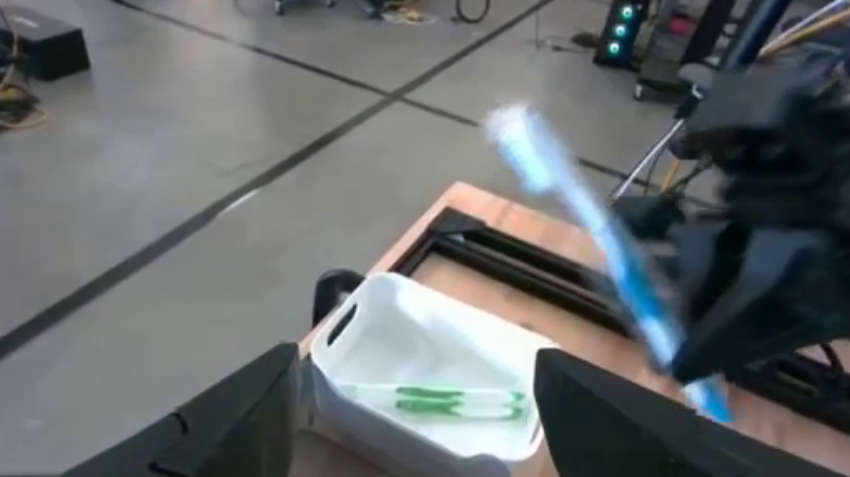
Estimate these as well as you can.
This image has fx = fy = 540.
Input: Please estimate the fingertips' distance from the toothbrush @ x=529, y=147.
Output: 5.1 inches
